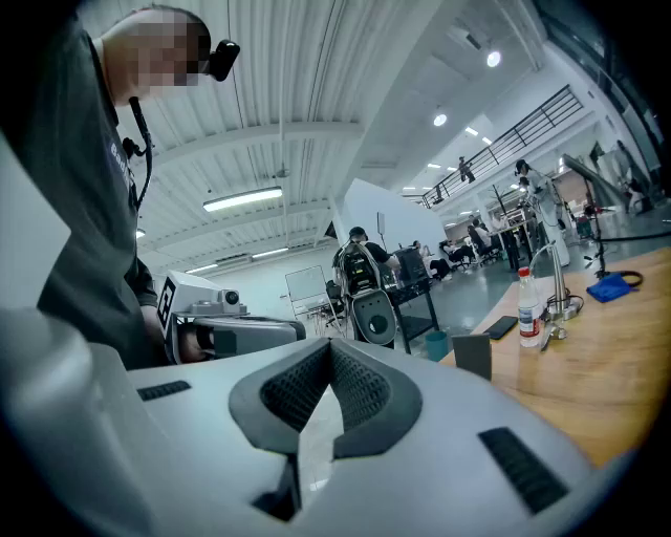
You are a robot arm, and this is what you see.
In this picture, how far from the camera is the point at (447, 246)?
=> It's 390.9 cm away.
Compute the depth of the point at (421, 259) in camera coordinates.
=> Its depth is about 348.3 cm.
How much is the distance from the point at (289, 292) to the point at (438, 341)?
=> Best guess: 408.4 cm.
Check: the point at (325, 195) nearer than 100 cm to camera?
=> No
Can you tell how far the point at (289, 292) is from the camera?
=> Maybe 461.4 cm.
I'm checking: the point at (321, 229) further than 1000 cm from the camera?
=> No
